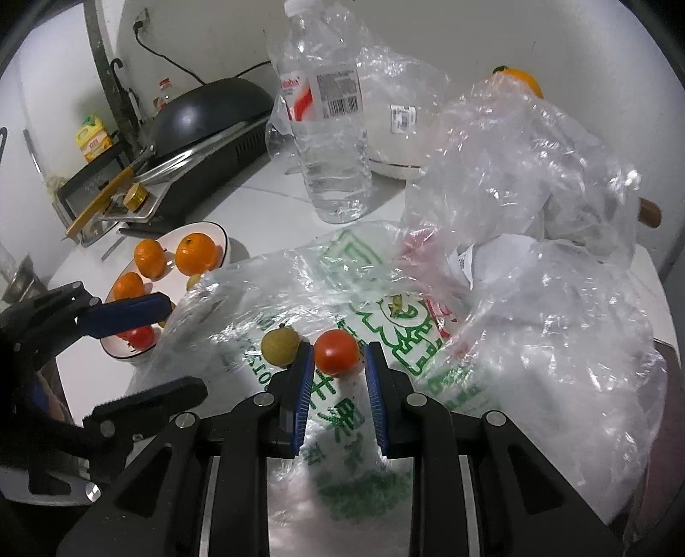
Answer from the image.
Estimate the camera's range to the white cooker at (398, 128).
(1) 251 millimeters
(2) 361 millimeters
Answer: (1)
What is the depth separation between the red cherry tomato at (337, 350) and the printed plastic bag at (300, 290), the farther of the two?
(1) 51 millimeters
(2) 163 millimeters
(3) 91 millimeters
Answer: (1)
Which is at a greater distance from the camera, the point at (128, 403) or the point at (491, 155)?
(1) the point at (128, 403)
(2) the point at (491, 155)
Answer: (2)
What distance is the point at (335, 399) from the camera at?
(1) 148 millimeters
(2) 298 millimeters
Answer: (1)
